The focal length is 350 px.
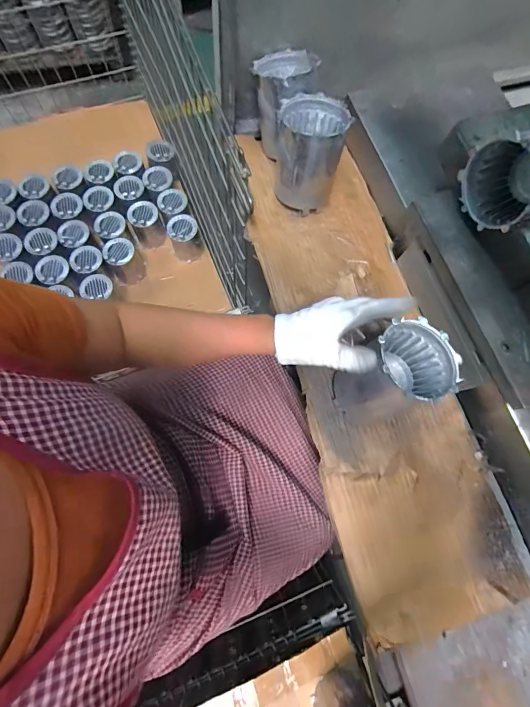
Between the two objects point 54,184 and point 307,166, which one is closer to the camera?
point 307,166

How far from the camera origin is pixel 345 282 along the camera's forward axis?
1.714 feet

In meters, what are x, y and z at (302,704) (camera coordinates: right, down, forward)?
(0.060, 0.575, 0.563)

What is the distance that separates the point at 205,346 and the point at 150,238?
0.79m

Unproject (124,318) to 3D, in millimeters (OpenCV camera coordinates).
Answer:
(-160, -40, 390)

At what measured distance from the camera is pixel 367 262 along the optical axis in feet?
1.72

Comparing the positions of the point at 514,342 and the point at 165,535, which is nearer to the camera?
the point at 165,535

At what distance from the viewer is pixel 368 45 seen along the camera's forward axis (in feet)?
1.99

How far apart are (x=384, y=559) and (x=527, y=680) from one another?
7.87 inches

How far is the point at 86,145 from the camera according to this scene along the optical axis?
137.1 cm

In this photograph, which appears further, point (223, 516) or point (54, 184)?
point (54, 184)

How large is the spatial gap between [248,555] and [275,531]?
0.190 feet

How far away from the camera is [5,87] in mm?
1361

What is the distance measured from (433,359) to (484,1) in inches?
23.72

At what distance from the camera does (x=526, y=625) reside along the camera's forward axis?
0.42 metres

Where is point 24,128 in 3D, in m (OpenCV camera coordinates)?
(-0.891, -0.832, 1.268)

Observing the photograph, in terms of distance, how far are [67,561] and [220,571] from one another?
0.31 m

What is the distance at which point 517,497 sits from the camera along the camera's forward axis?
18.19 inches

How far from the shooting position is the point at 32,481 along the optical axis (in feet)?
0.74

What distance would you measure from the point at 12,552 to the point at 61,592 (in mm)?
40

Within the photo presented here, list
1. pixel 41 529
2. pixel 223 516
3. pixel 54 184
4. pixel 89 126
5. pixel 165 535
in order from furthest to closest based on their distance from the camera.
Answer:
pixel 89 126
pixel 54 184
pixel 223 516
pixel 165 535
pixel 41 529

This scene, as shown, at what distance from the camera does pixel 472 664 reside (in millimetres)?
396

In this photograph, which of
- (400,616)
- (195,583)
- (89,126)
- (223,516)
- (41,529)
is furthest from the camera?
(89,126)
